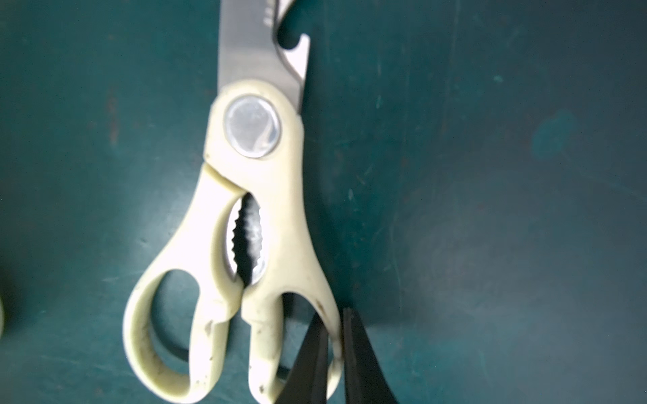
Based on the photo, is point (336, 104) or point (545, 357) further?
point (545, 357)

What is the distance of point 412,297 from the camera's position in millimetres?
91

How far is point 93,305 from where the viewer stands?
3.68 inches

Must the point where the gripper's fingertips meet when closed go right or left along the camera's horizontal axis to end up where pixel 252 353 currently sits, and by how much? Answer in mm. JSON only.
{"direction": "left", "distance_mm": 27}

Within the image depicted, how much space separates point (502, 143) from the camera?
0.074m

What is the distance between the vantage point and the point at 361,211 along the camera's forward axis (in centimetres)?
8.0

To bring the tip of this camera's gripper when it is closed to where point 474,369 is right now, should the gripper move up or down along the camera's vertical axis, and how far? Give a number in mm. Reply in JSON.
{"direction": "down", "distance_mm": 22}

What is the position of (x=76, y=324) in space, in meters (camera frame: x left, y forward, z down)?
(0.106, 0.097, 0.049)

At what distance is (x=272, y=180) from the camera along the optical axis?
0.214ft

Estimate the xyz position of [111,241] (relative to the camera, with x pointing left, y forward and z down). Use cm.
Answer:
(7.9, 8.4, 1.4)

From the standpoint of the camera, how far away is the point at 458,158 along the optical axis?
0.075m

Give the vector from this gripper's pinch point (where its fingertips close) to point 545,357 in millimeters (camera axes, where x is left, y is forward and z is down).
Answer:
(-99, 6, 15)

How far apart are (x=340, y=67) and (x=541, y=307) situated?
4.65 inches

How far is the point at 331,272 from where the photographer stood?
8.8 centimetres

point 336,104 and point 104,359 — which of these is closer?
point 336,104

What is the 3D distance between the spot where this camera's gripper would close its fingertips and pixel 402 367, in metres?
0.040

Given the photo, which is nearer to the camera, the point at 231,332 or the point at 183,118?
the point at 183,118

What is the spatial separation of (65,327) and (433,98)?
0.550 ft

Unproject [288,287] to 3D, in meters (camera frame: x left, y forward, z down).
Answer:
(0.012, 0.074, 0.027)

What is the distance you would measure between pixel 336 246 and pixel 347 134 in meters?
0.038

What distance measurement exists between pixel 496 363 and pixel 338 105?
0.410 feet

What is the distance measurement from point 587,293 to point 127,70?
0.594 feet

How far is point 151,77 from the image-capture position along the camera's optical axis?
0.222ft

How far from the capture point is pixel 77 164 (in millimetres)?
75

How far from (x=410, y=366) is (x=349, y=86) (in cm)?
11.1
